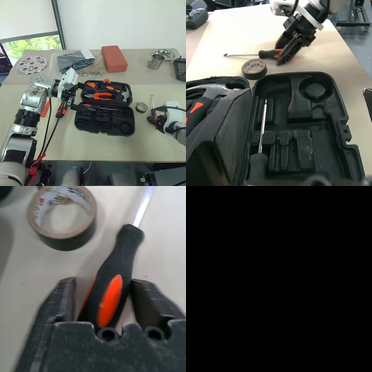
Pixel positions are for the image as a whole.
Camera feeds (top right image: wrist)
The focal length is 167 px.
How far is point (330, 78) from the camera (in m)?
0.281
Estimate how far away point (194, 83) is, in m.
0.304
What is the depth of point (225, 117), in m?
0.067
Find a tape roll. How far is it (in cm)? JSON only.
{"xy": [253, 68], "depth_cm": 35.9}
